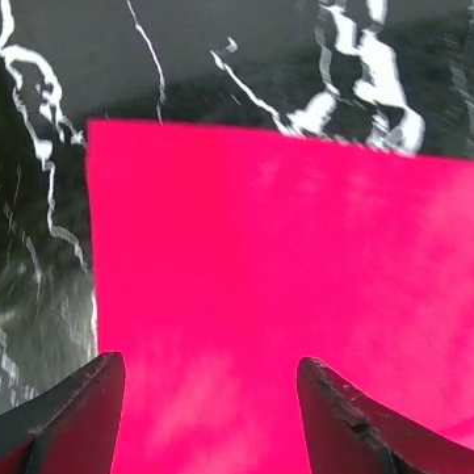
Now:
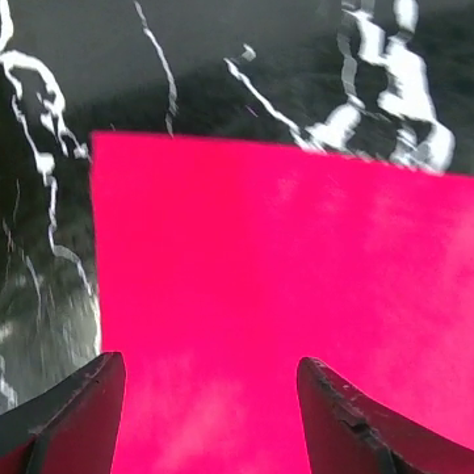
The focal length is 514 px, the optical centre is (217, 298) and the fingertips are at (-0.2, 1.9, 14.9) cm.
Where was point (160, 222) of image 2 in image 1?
[152, 203]
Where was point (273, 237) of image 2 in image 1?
[257, 216]
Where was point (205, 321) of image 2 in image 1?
[195, 297]
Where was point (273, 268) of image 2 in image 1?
[258, 246]
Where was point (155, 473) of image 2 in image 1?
[149, 443]
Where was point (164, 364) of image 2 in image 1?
[157, 339]
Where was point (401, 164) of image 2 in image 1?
[375, 147]
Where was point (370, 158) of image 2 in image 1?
[347, 141]
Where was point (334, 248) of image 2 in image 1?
[314, 227]
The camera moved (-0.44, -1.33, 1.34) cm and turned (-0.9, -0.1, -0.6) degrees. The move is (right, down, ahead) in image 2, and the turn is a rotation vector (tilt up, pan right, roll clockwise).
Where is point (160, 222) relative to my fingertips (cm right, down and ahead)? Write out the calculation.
In image 1: (152, 203)
Lens distortion: small
With the camera's turn undone = (152, 203) rotated by (0.9, 0.1, 0.6) degrees = (154, 194)
Disparity in y = 194 − 222 = -28 px
Pixels from centre = 194 − 298 = -104 px
Depth = (focal length × move down − pixels from centre × move ahead) ÷ disparity = (514 × (-1.33) − (-104) × 1.34) ÷ (-28) = (-683.62 − (-139.36)) ÷ (-28) = -544.26 ÷ (-28) = 19.4 cm
Right of the camera = (x − centre x) × depth ÷ focal length = (160 − 217) × 19.4 ÷ 514 = -2.2 cm
Down from the camera = (y − centre y) × depth ÷ focal length = (222 − 298) × 19.4 ÷ 514 = -2.9 cm
From the fingertips = (right, down, depth) − fingertips = (-2.2, -2.9, 19.4) − (-0.2, 1.9, 14.9) = (-2.0, -4.8, 4.5) cm
Would the fingertips close on that exact spot? no
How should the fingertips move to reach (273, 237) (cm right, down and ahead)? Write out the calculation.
In image 1: (257, 216)
Lens distortion: small
With the camera's turn undone = (257, 216) rotated by (0.9, 0.1, 0.6) degrees = (259, 208)
Disparity in y = 208 − 237 = -29 px
Pixels from centre = 208 − 298 = -90 px
Depth = (focal length × move down − pixels from centre × move ahead) ÷ disparity = (514 × (-1.33) − (-90) × 1.34) ÷ (-29) = (-683.62 − (-120.6)) ÷ (-29) = -563.02 ÷ (-29) = 19.4 cm
Right of the camera = (x − centre x) × depth ÷ focal length = (273 − 217) × 19.4 ÷ 514 = 2.1 cm
Down from the camera = (y − centre y) × depth ÷ focal length = (237 − 298) × 19.4 ÷ 514 = -2.3 cm
From the fingertips = (right, down, depth) − fingertips = (2.1, -2.3, 19.4) − (-0.2, 1.9, 14.9) = (2.3, -4.2, 4.5) cm
Would the fingertips close on that exact spot? no
